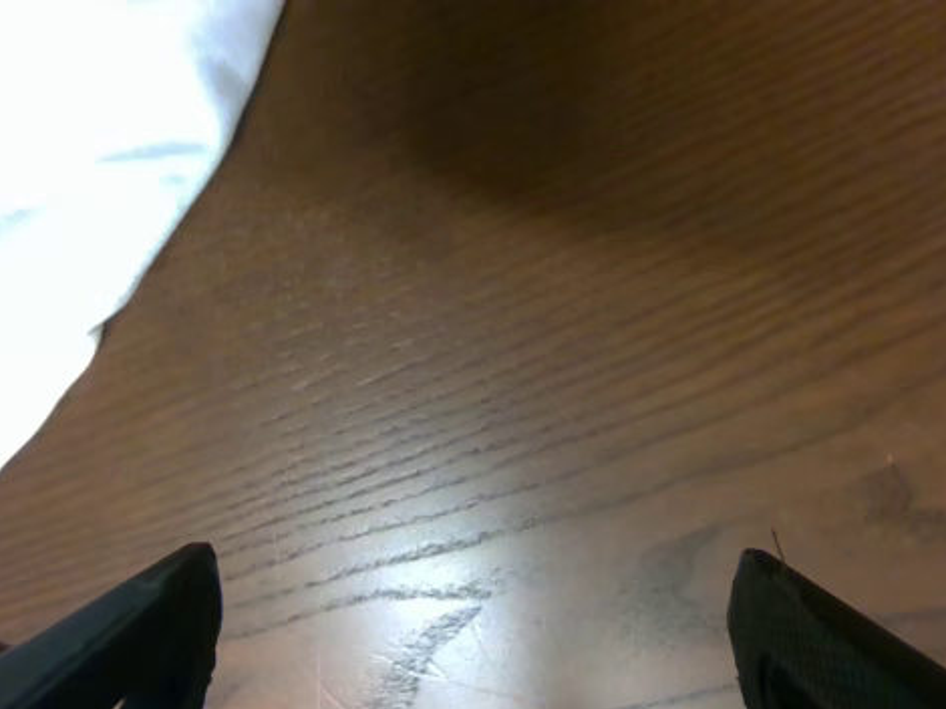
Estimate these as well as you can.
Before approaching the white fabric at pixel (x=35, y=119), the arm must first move 12.5cm left and 5.7cm up.
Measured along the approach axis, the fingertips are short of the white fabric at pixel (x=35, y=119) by 12.2cm.
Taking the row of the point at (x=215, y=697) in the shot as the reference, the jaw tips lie above it.
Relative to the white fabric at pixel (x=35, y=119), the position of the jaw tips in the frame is lower.
